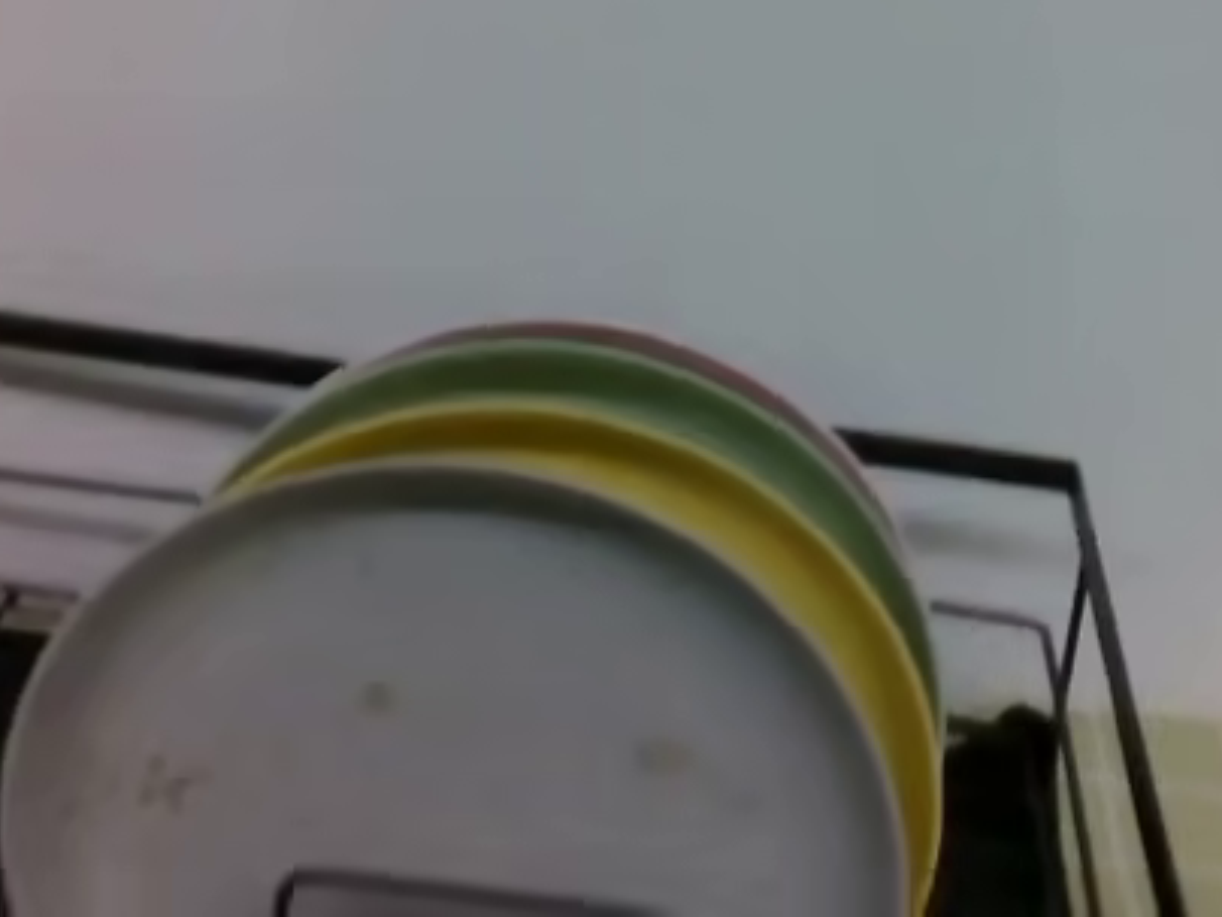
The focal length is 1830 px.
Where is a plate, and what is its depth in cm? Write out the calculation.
Pixel: (491, 682)
Endpoints: (28, 688), (842, 688)
Apparent span = 842 − 28 = 814 px
Actual span ≈ 16.8 cm
Distance from the camera = focal length × actual span / apparent span = 1830 × 16.8 / 814 = 37.8 cm
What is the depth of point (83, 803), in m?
0.400
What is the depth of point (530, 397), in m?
0.418
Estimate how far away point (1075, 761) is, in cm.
59.0
